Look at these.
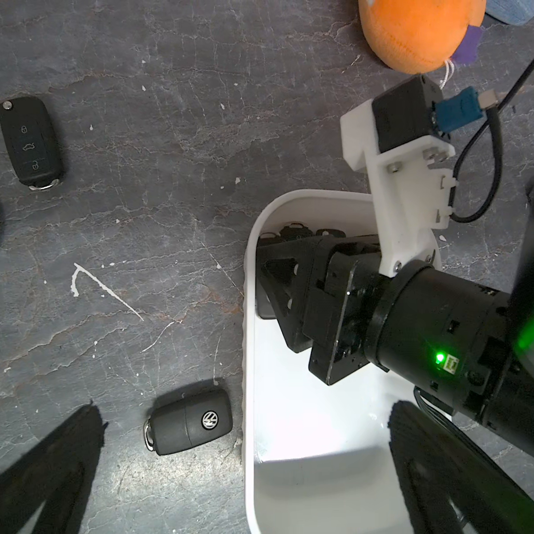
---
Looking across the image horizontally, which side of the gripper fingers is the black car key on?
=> left
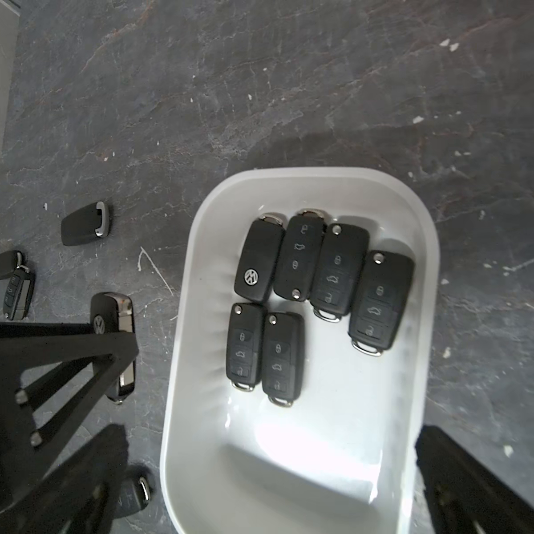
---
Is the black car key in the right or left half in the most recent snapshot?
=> right
